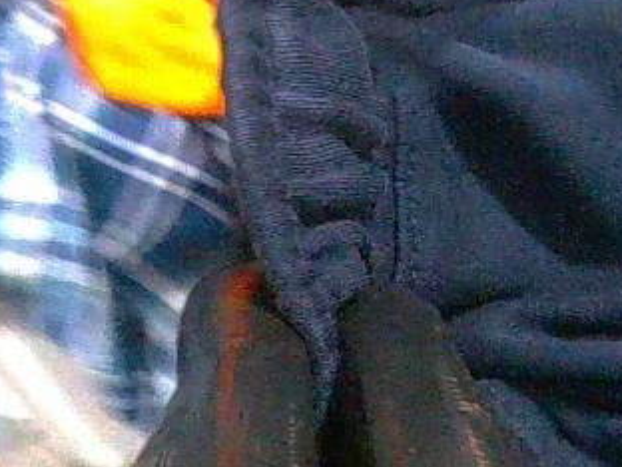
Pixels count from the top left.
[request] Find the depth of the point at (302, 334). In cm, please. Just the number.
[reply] 7.2
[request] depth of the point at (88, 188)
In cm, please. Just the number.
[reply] 11.9
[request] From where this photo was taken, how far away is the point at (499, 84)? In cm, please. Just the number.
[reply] 10.6
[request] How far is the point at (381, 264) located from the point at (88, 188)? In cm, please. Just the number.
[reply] 4.6
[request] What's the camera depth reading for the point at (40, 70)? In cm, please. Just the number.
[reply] 12.0
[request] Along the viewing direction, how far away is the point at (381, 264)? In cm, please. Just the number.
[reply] 10.6
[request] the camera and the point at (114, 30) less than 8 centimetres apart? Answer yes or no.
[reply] no
